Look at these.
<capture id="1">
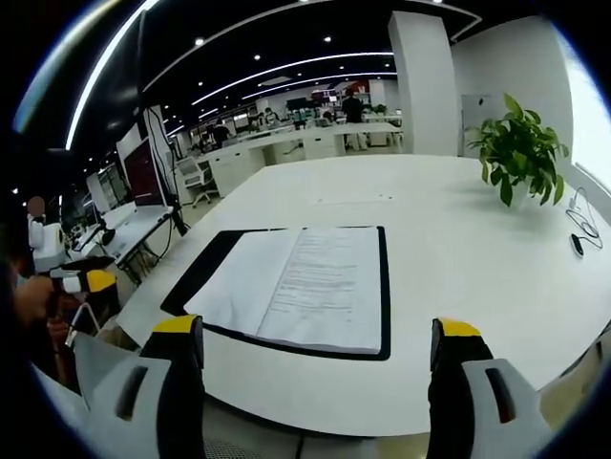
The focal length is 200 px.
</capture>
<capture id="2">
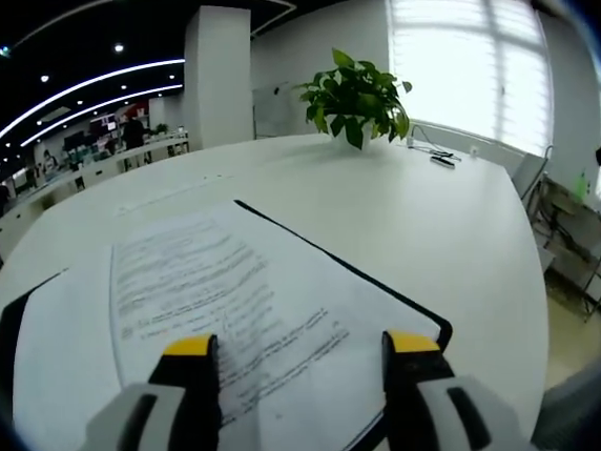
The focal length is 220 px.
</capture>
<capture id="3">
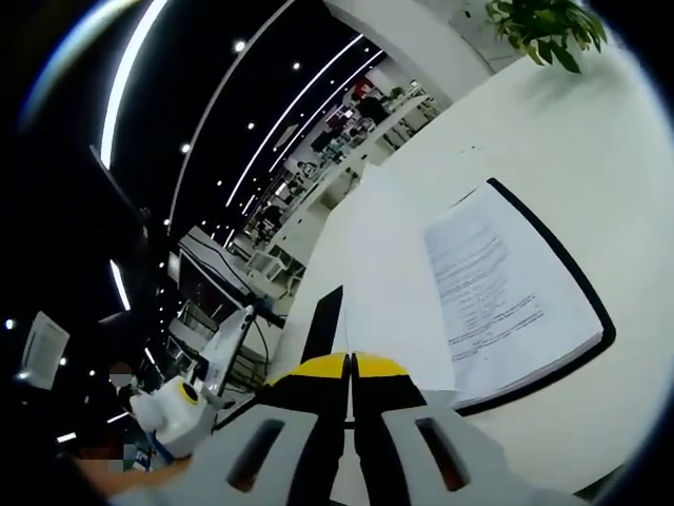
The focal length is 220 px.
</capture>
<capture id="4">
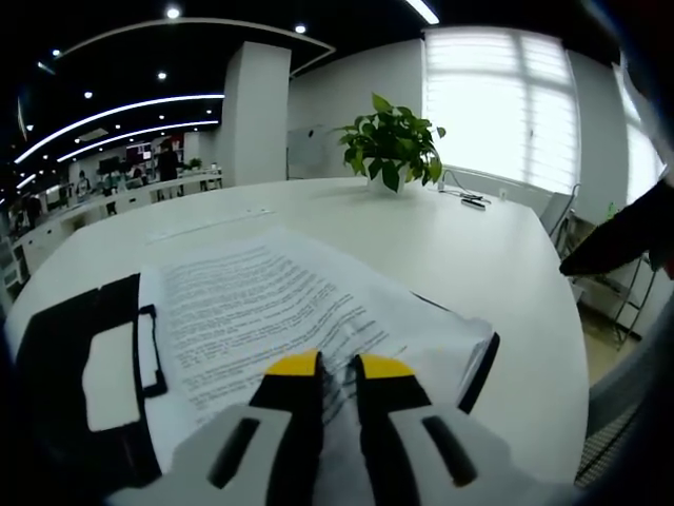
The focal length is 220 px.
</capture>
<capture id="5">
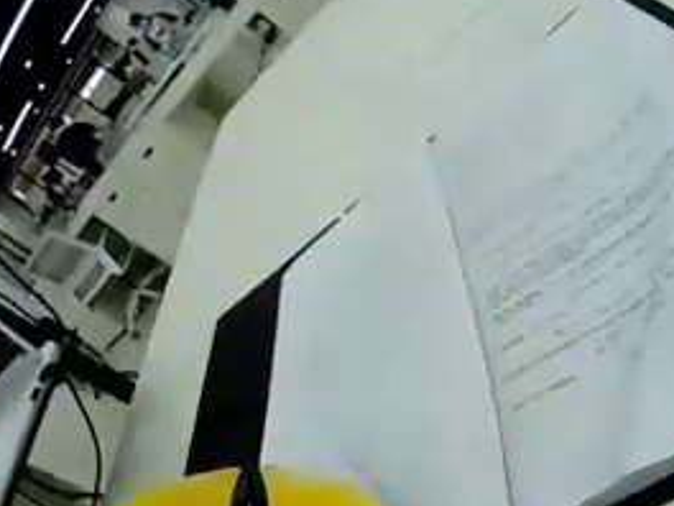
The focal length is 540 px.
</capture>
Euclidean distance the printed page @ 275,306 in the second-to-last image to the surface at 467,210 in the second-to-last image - 0.69 m
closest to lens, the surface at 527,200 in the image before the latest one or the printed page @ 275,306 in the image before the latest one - the printed page @ 275,306 in the image before the latest one
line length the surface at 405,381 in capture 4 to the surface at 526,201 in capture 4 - 2.30 m
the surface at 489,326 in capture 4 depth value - 0.13 m
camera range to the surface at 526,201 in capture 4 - 1.50 m
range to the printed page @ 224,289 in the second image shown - 0.15 m
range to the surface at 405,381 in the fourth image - 0.07 m
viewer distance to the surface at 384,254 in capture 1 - 0.39 m
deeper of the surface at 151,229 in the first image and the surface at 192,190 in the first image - the surface at 192,190 in the first image
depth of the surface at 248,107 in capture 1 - 5.17 m
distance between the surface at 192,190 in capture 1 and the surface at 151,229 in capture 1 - 3.08 m
